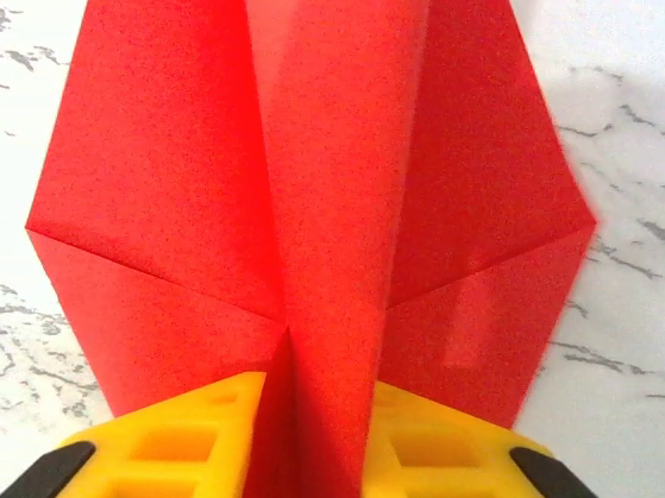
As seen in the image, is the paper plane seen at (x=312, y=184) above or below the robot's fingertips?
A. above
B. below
A. above

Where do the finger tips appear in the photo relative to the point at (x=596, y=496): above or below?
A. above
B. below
A. above

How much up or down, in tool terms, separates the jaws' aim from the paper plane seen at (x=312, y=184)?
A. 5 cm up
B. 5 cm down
A. 5 cm up

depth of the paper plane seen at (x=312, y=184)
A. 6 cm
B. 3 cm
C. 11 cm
A. 6 cm

